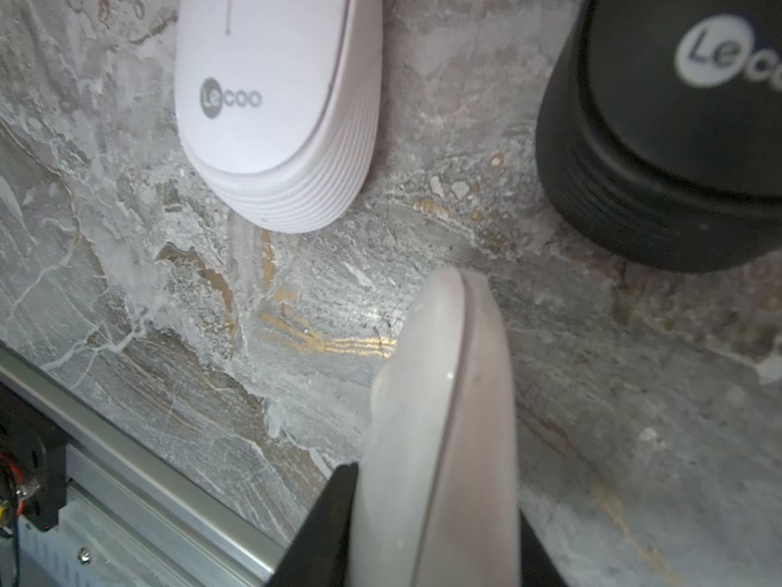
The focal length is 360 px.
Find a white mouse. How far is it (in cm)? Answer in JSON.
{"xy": [280, 25], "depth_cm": 8.8}
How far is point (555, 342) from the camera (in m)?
0.10
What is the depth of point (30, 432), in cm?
20.4
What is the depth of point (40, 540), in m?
0.24
